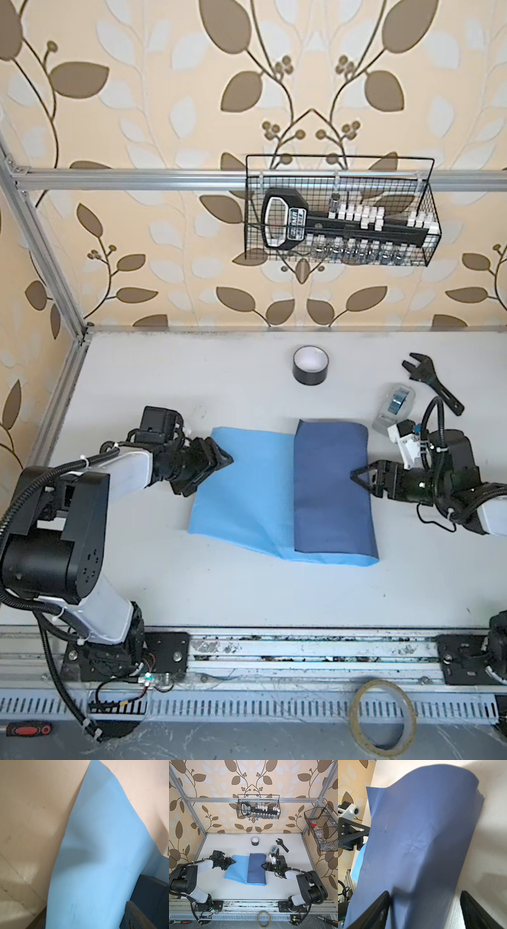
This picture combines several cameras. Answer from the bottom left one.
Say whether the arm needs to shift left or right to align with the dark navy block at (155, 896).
Right!

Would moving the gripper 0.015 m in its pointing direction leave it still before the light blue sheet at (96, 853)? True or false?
true

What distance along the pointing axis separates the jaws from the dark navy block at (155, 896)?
The dark navy block at (155, 896) is 0.073 m ahead.

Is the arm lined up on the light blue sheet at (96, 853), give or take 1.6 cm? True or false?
false

